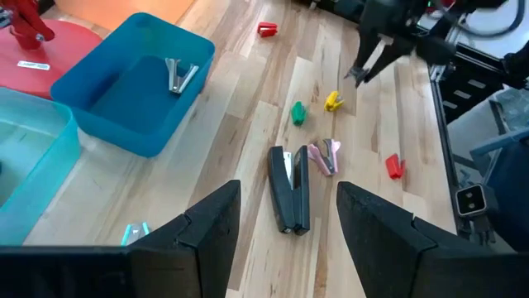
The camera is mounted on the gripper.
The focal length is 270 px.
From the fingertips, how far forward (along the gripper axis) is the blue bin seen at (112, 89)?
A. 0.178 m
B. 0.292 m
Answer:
B
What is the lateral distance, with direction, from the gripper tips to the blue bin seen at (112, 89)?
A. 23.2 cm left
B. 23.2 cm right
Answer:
A
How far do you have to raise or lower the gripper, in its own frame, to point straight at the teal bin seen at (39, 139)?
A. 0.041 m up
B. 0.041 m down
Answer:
B
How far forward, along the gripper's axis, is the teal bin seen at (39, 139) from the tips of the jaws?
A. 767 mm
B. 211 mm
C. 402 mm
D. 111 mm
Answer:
B
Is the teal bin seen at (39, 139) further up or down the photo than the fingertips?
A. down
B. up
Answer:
B
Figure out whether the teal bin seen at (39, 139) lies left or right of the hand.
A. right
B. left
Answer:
B
